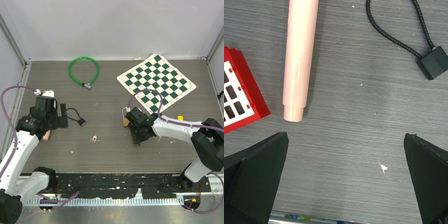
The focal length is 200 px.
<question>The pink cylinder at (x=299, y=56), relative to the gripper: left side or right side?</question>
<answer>left</answer>
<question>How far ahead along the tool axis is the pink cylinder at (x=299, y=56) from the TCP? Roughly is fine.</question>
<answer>129 mm</answer>
